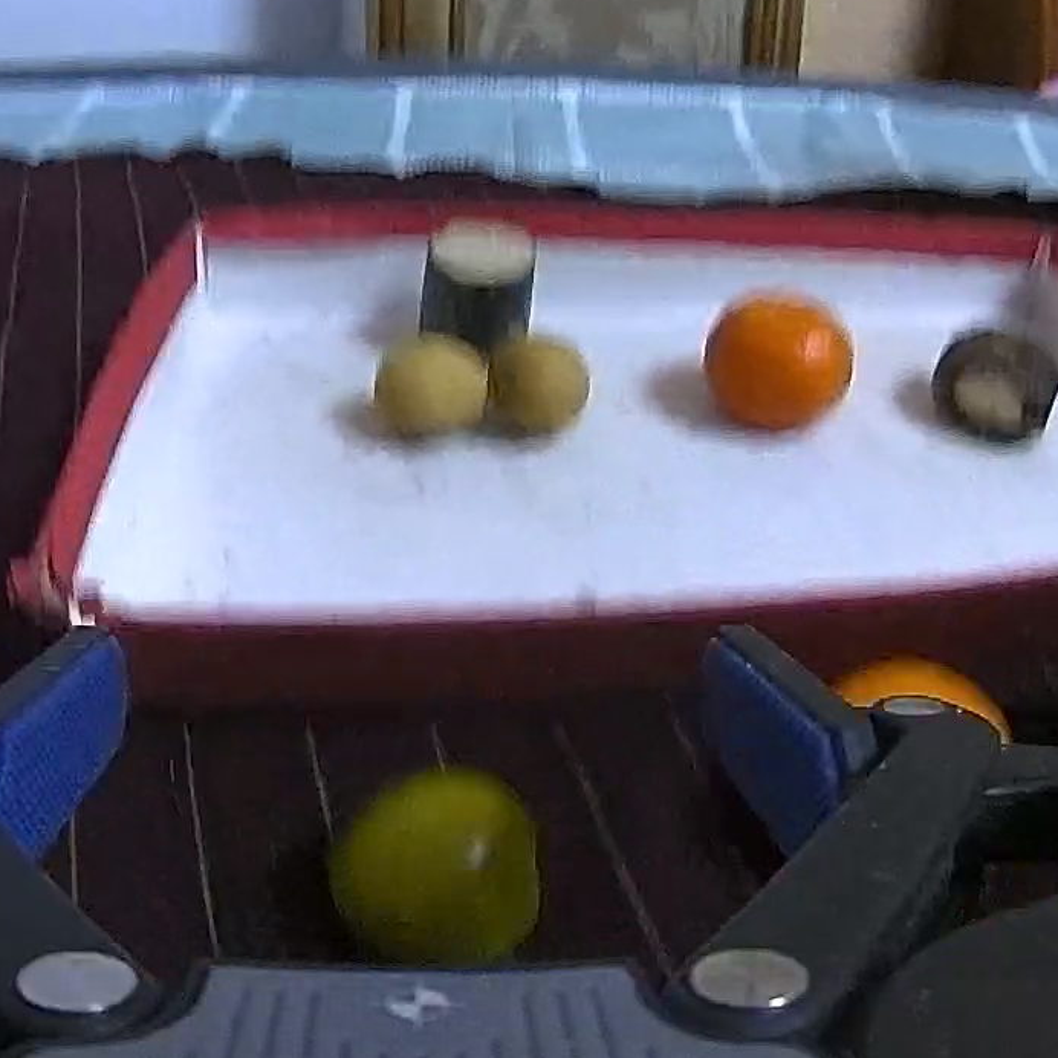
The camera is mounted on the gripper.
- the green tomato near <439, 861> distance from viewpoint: 17 cm
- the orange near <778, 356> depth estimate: 31 cm
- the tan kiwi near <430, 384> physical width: 3 cm
